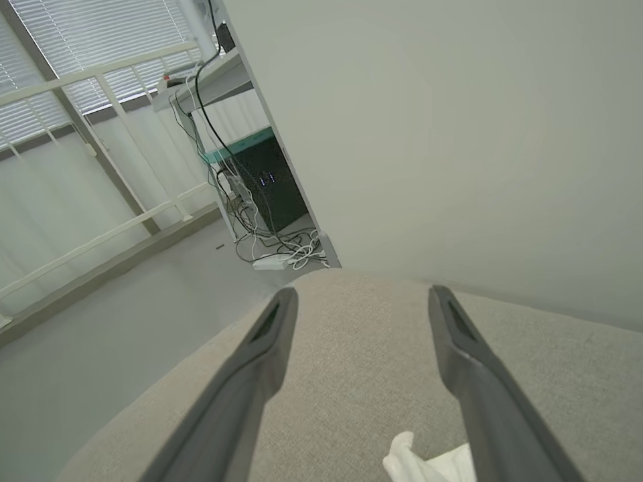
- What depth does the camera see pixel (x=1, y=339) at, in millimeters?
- 2022 mm
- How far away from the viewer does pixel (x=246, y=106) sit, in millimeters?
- 2269 mm
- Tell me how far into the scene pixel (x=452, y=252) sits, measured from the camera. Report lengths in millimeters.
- 699 mm
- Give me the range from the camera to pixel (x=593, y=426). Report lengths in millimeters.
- 185 mm
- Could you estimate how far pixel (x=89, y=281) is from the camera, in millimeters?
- 2221 mm
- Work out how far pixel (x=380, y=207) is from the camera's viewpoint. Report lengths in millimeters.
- 802 mm
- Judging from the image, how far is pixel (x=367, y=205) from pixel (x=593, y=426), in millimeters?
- 685 mm
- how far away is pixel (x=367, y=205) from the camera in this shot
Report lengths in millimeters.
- 835 mm
